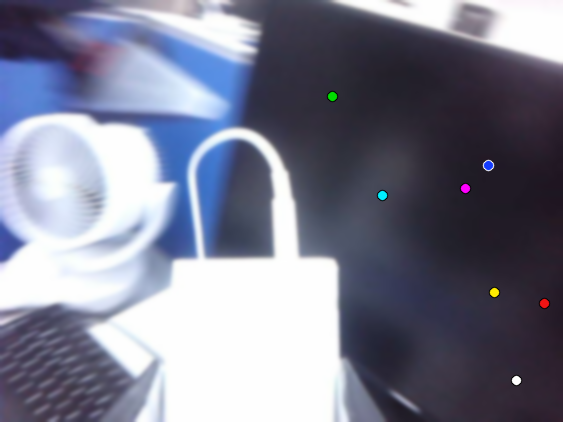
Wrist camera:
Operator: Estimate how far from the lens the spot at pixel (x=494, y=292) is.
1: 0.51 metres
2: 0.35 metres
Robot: 2
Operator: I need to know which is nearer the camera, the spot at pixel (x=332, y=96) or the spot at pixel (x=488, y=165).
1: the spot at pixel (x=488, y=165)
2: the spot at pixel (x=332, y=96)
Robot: 1
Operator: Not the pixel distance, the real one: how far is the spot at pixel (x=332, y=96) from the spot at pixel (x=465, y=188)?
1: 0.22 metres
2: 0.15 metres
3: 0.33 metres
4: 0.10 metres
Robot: 2
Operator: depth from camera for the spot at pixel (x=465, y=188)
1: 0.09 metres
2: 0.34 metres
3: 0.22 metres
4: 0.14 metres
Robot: 2
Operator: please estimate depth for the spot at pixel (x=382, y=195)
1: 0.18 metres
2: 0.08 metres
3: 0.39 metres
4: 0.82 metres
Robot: 3
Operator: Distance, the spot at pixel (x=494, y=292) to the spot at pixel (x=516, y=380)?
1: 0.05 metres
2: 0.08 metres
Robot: 2
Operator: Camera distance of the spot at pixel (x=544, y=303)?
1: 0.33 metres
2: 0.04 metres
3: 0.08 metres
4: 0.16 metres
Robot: 1
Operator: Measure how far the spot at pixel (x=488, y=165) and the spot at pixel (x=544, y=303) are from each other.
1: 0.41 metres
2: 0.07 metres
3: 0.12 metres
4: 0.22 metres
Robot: 3
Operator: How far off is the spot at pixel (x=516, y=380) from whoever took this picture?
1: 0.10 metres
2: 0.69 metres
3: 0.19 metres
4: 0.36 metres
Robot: 4
